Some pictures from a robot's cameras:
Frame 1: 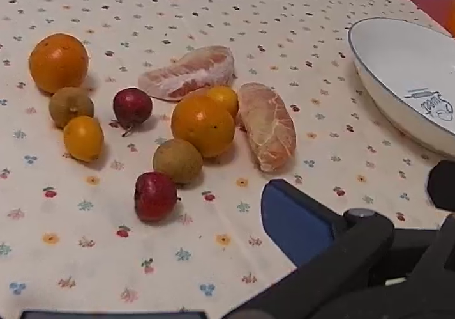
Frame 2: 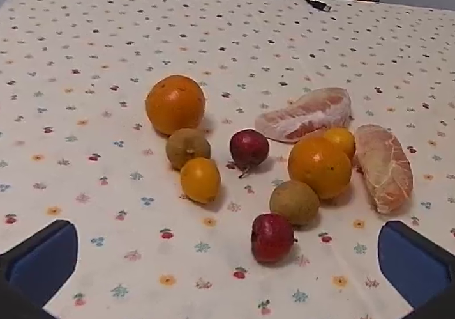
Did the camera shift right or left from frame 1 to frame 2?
Left
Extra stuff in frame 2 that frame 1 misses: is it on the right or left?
Left
